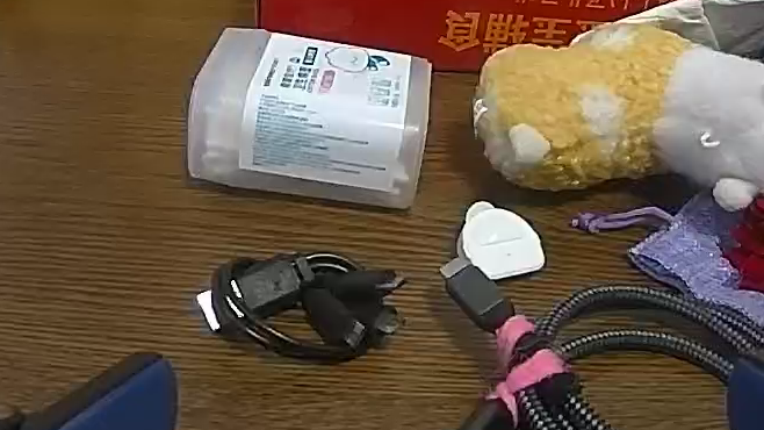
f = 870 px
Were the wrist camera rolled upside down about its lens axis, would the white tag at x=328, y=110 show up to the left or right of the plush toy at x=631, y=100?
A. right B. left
A

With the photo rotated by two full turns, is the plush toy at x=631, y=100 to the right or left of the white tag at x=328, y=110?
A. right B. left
A

